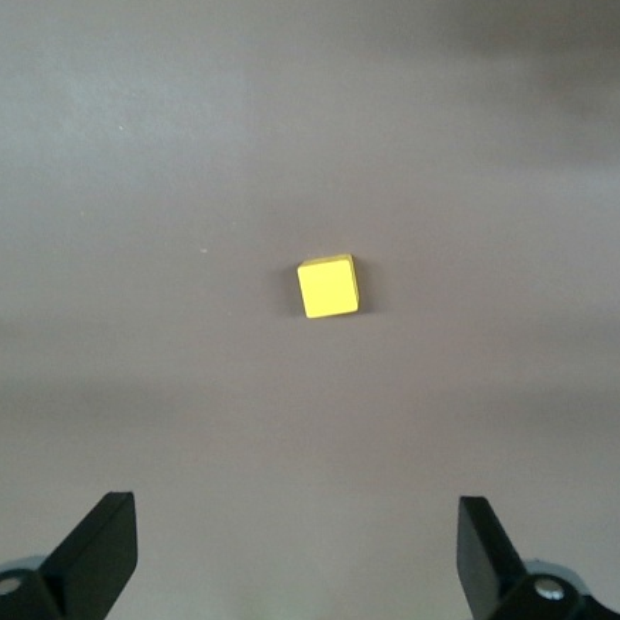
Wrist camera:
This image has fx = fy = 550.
the yellow block offset from fingertips: right by 1 cm, up by 3 cm, forward by 36 cm
